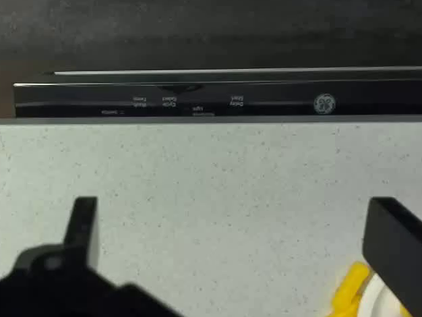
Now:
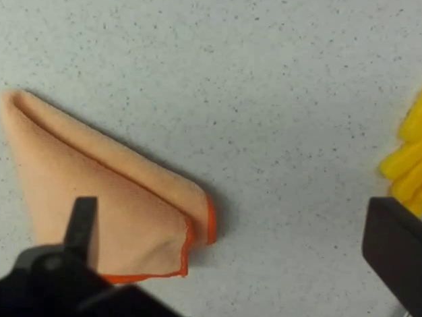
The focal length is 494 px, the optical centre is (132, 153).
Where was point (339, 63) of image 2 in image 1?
[287, 255]
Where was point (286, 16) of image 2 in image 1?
[249, 224]
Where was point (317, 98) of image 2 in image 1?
[272, 277]
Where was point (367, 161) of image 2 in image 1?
out of view
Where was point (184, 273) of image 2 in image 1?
out of view
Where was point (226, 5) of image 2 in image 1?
[208, 215]
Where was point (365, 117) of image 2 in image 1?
[307, 291]
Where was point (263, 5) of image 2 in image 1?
[234, 217]
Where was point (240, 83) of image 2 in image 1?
[218, 264]
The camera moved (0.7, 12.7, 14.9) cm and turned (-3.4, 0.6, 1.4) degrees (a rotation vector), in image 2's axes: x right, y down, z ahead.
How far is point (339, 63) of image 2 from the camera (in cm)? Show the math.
Same point in image 1: (287, 255)
Lens distortion: small
Without the rotation = (287, 255) rotated by (3.4, -0.6, -1.4) degrees = (282, 221)
Parallax in y = 221 - 63 = 158 px
Pixels from centre = 221 - 153 = 68 px
Depth = (focal length × move down - pixels from centre × move ahead) / parallax = (494 × 12.7 - 68 × 14.9) / 158 = (6273.8 - 1013.2) / 158 = 5260.6 / 158 = 33.3 cm
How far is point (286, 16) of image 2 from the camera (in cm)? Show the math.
Same point in image 1: (249, 224)
Lens distortion: small
Without the rotation = (249, 224) rotated by (3.4, -0.6, -1.4) degrees = (244, 191)
Parallax in y = 191 - 16 = 175 px
Pixels from centre = 191 - 153 = 38 px
Depth = (focal length × move down - pixels from centre × move ahead) / parallax = (494 × 12.7 - 38 × 14.9) / 175 = (6273.8 - 566.2) / 175 = 5707.6 / 175 = 32.6 cm
